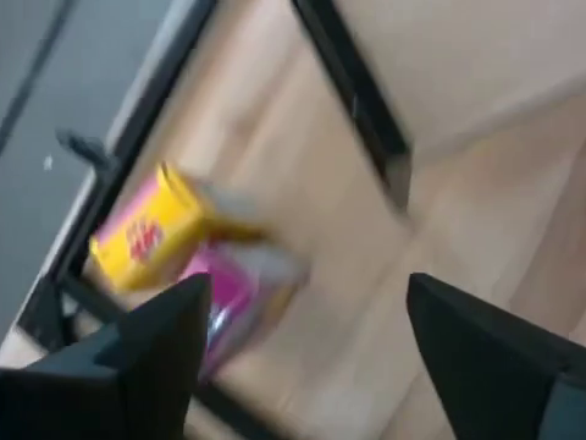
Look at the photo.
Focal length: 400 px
[request] For the next grasp on the pink box at <244, 287>, shift left or shift right? Use a full sentence.
[reply] Relative to my fingers, the pink box at <244, 287> is on my left.
[request] Say whether the yellow box at <144, 232> is less than 70 millimeters from the pincer tips. Reply YES or NO.
[reply] NO
[request] What's the forward offset of the pink box at <244, 287> from the fingertips along the tool axis? Use a full sentence.
[reply] The forward distance from the fingertips along the gripper's axis to the pink box at <244, 287> is 94 millimeters.
